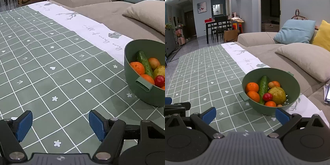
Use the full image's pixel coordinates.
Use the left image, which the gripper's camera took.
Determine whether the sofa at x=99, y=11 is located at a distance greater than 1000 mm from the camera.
no
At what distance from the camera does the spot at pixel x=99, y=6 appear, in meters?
0.806
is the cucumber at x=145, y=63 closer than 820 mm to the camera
yes
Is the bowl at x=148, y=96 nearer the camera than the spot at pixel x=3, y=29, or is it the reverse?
bowl at x=148, y=96
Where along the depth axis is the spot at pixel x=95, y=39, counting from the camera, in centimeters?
51.9
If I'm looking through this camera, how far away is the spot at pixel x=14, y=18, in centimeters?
67.0
